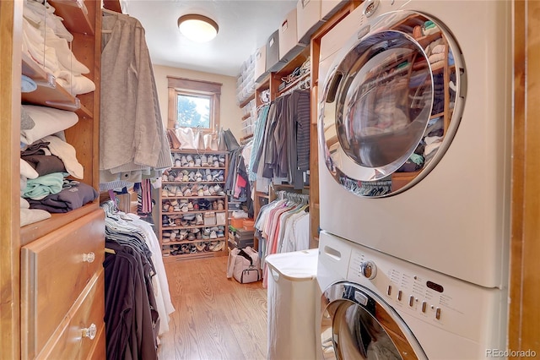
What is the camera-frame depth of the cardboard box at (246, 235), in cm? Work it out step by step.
Opposite edges: (234, 233), (254, 235)
Physical span parallel to the image plane ≈ 24.9 cm
Span in the image = √((254 - 234)² + (235 - 233)²) = 20 px
Focal length ≈ 240 px
Distance from the camera = focal length · physical span / span in the image = 240 · 24.9 / 20 = 298.8 cm
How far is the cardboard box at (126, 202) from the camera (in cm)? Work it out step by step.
Opposite edges: (116, 200), (138, 200)
Physical span parallel to the image plane ≈ 22.9 cm
Span in the image = 138 - 116 = 22 px
Distance from the camera = focal length · physical span / span in the image = 240 · 22.9 / 22 = 249.8 cm
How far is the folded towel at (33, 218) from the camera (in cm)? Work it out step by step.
Opposite edges: (19, 215), (51, 215)
Physical span parallel to the image plane ≈ 7.2 cm
Span in the image = 51 - 19 = 32 px
Distance from the camera = focal length · physical span / span in the image = 240 · 7.2 / 32 = 54.0 cm
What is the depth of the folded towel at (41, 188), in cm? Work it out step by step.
Opposite edges: (21, 193), (64, 181)
Physical span parallel to the image plane ≈ 12.9 cm
Span in the image = √((64 - 21)² + (193 - 181)²) = 45 px
Distance from the camera = focal length · physical span / span in the image = 240 · 12.9 / 45 = 68.8 cm
